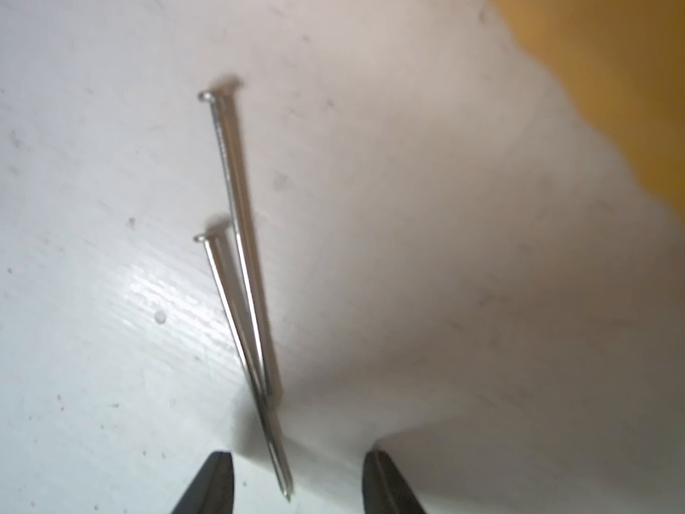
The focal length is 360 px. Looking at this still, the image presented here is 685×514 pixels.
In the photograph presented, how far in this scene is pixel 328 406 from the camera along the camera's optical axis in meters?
0.091

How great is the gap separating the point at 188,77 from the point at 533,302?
0.282 feet

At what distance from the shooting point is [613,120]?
0.073m

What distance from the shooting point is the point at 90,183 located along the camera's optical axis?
80mm

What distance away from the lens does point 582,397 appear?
0.285 ft

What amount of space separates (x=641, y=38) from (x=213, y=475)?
4.52 inches

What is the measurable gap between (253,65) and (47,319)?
84 millimetres

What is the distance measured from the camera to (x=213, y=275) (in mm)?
84

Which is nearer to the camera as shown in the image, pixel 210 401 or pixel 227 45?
pixel 227 45

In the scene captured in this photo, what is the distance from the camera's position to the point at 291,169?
0.255ft

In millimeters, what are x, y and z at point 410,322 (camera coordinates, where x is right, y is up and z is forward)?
(15, -14, 85)

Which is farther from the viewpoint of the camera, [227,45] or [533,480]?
[533,480]

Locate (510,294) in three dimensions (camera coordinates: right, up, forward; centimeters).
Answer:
(3.5, -0.8, 8.2)

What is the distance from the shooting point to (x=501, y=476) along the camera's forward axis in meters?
0.093

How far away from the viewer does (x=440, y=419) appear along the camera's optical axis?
0.295 ft

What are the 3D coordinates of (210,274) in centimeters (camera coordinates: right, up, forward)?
(-3.2, -0.4, 8.4)

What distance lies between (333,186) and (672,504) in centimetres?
10.2

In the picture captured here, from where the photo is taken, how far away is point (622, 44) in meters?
0.070

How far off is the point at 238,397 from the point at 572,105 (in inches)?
3.71

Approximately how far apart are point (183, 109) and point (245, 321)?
4.8cm
